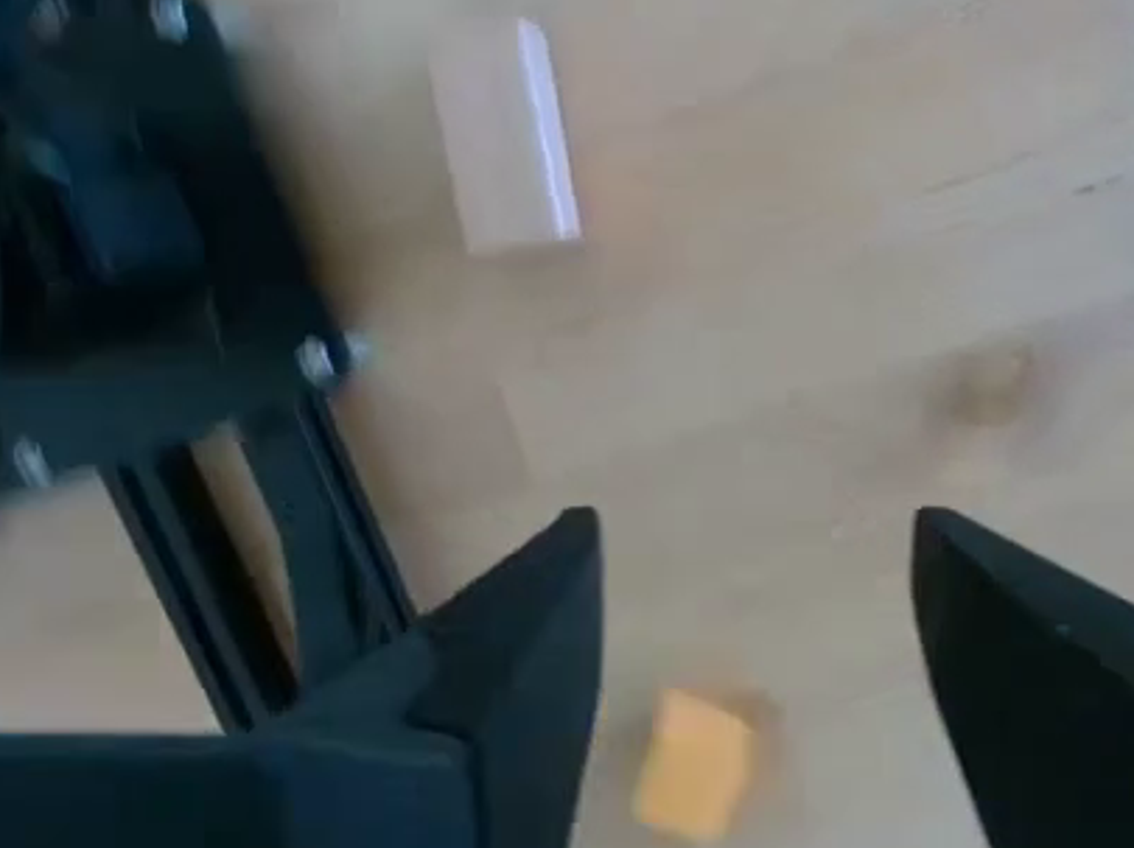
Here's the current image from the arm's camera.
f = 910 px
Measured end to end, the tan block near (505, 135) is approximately sixty-eight millimetres.
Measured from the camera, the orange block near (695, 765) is three hundred eight millimetres away.
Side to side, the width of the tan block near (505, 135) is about thirty-six millimetres.
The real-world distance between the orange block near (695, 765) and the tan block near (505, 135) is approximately two hundred sixteen millimetres.
